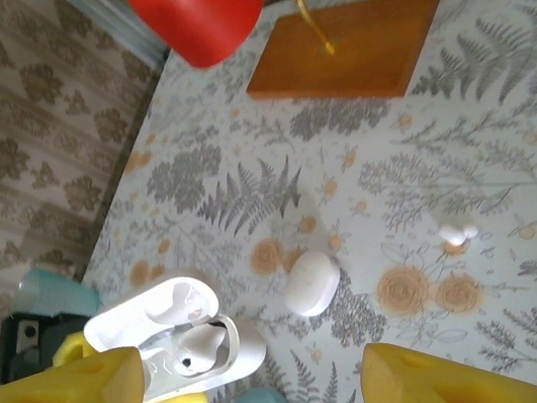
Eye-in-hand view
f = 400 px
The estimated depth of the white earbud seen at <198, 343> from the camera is 137 millimetres.
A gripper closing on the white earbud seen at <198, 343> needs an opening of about 15 millimetres.
